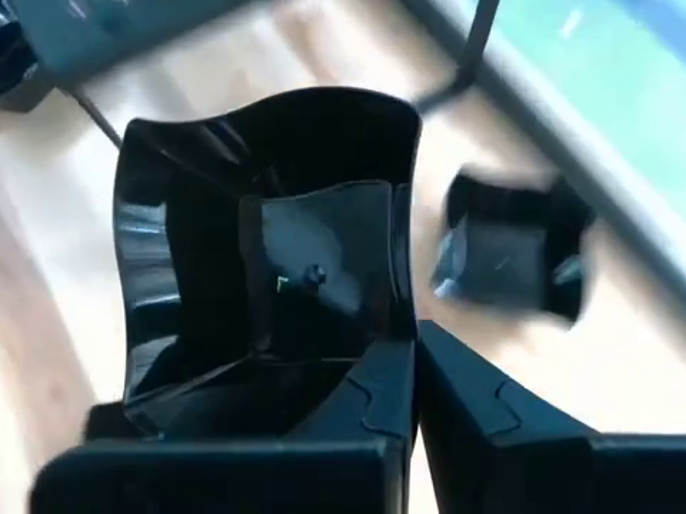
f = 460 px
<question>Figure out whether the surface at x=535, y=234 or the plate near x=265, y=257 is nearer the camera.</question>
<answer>plate near x=265, y=257</answer>
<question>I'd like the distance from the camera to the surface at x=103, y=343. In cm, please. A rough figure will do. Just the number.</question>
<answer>28</answer>
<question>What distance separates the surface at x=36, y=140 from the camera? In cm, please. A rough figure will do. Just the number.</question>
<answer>33</answer>
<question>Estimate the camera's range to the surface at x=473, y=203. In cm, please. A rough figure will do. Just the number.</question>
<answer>28</answer>
